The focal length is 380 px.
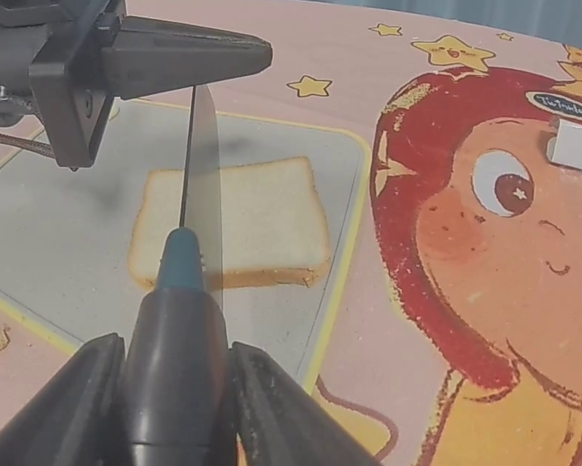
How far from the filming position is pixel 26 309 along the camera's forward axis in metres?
0.165

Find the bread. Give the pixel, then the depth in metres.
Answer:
(262, 225), 0.195 metres

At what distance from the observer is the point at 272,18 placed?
421 millimetres

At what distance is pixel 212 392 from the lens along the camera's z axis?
7.1cm

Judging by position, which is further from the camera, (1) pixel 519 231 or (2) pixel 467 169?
(2) pixel 467 169

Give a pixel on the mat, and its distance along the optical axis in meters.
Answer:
(61, 247), 0.190 meters

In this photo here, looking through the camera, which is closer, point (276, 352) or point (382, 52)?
point (276, 352)

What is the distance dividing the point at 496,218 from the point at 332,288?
0.109m

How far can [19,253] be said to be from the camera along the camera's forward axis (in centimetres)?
18.6

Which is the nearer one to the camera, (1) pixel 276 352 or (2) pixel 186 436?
(2) pixel 186 436

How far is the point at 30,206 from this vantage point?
210 mm

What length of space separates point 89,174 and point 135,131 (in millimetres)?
54

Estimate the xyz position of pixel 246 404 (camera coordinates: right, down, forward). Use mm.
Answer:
(-7, 33, 73)

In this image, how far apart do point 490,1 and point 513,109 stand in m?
0.694

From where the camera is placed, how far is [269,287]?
0.597 feet

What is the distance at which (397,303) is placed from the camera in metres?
0.185

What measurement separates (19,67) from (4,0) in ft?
0.097

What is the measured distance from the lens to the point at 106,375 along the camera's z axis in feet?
0.231

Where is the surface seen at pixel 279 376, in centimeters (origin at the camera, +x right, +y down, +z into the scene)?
(-0.1, 3.0, 8.2)
